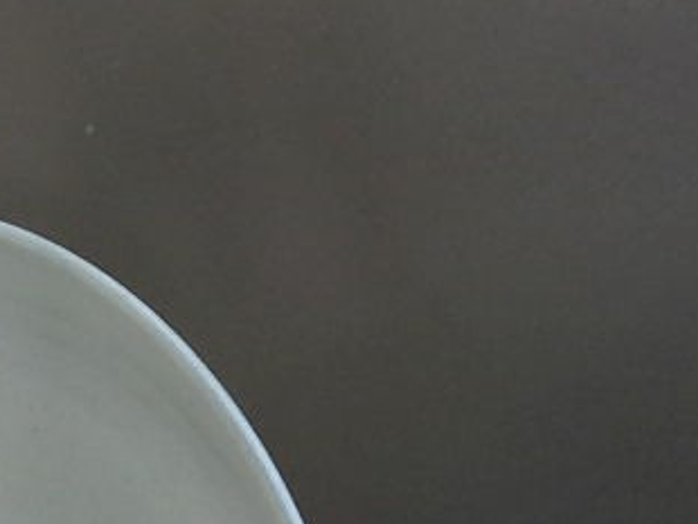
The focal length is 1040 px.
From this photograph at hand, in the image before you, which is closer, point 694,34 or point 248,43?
point 694,34

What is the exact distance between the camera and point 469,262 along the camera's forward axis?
24.8 centimetres

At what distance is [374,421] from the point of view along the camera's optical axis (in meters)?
0.25

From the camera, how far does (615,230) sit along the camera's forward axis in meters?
0.24

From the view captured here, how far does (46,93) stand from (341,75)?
0.09m

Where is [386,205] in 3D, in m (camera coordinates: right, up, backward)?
(0.009, 0.014, -0.255)

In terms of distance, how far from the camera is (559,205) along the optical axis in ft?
0.80

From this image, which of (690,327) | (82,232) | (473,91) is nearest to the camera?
(690,327)

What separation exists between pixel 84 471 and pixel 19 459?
1.4cm

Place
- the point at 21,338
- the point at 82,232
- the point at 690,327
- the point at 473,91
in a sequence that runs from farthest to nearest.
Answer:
the point at 82,232 > the point at 473,91 > the point at 690,327 > the point at 21,338

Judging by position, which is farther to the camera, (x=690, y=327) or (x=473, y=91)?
(x=473, y=91)

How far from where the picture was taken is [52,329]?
20.3 cm

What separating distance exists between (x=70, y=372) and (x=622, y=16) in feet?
0.49

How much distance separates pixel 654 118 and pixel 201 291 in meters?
0.12

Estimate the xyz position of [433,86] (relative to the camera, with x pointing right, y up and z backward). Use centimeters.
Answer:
(2.1, 4.3, -25.8)

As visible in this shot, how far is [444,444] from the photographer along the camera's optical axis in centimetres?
24.1

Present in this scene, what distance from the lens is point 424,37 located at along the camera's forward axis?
0.856 ft

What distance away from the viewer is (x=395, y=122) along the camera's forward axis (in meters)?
0.26

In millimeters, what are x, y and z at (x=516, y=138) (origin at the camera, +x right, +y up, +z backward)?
(40, 29, -250)

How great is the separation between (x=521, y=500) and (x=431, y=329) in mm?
43

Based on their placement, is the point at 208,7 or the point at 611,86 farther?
the point at 208,7

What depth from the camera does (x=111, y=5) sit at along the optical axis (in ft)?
0.94

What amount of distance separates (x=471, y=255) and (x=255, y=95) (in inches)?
2.81
